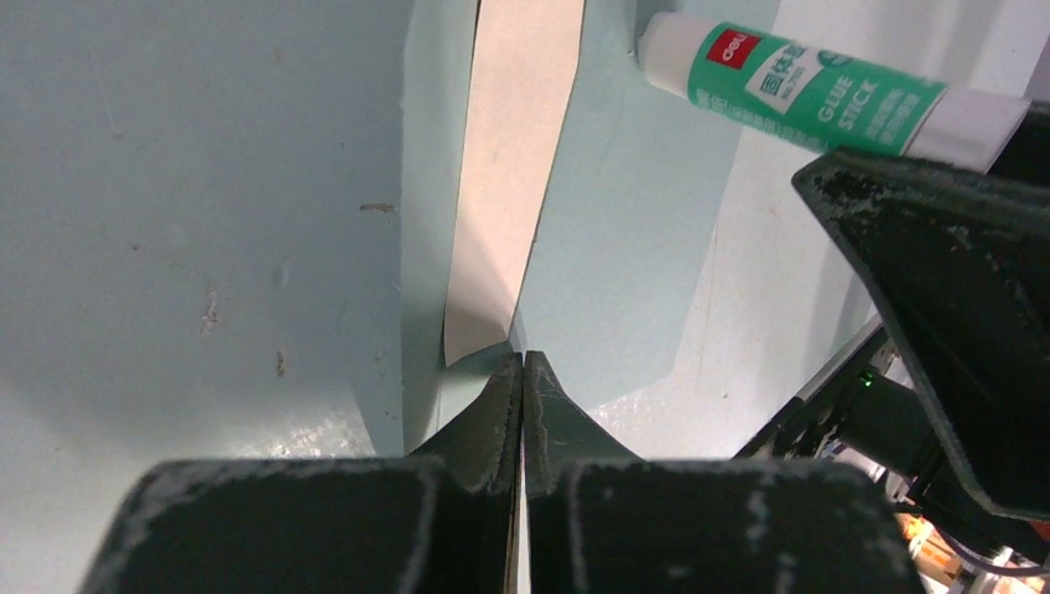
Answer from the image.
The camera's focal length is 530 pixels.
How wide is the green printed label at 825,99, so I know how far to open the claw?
The green printed label at 825,99 is approximately 2.0 cm in width.
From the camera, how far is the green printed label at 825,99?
The depth of the green printed label at 825,99 is 11.0 cm.
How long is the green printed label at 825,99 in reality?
The length of the green printed label at 825,99 is about 4.9 cm.
